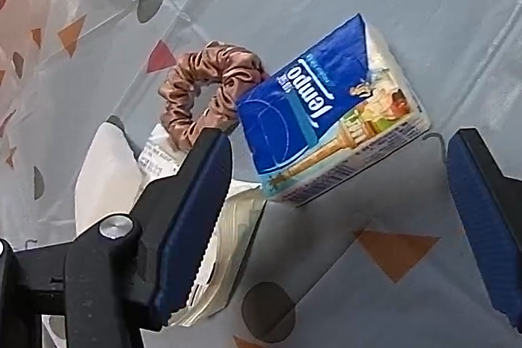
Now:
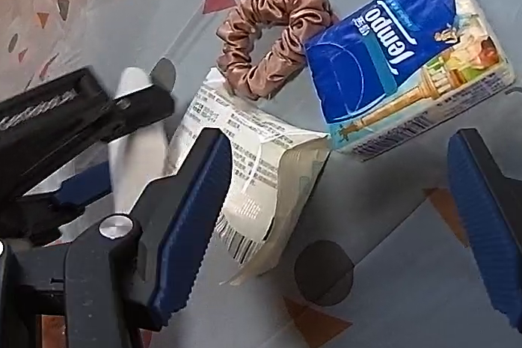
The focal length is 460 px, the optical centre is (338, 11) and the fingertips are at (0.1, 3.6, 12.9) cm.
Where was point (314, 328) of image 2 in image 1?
out of view
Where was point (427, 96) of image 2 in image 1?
[345, 147]
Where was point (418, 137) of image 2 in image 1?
[342, 184]
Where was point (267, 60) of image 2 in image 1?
[204, 117]
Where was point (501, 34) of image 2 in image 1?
[415, 84]
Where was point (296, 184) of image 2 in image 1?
[234, 232]
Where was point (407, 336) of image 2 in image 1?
out of view
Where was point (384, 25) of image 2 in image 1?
[304, 82]
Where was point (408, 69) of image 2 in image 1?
[327, 122]
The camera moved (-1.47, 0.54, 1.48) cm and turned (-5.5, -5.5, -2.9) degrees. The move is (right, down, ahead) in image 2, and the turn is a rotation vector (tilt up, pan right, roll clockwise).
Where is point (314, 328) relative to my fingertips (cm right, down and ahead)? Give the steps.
In image 1: out of view, so can't triangulate
Estimated depth ≈ 16.8 cm
Right of the camera ≈ -1.1 cm
Down from the camera ≈ 14.0 cm
From the fingertips = (right, down, depth) - fingertips = (-1.1, 14.0, 16.8) - (0.1, 3.6, 12.9) = (-1.2, 10.4, 3.9) cm
If I closed now, would that point be between the fingertips? no
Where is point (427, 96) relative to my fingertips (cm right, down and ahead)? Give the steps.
In image 1: (345, 147)
Lens distortion: small
Without the rotation = (345, 147) rotated by (5.5, 5.5, 2.9) degrees = (383, 102)
Disparity in x = 383 - 427 = -44 px
Pixels from centre = 383 - 338 = 45 px
Depth = (focal length * move right - pixels from centre * move ahead) / disparity = (460 * (-1.47) - 45 * 1.48) / (-44) = (-676.2 - 66.6) / (-44) = -742.8 / (-44) = 16.9 cm
Right of the camera ≈ 3.4 cm
Down from the camera ≈ 3.2 cm
From the fingertips = (right, down, depth) - fingertips = (3.4, 3.2, 16.9) - (0.1, 3.6, 12.9) = (3.3, -0.4, 4.0) cm
If I closed now, would that point be between the fingertips? no
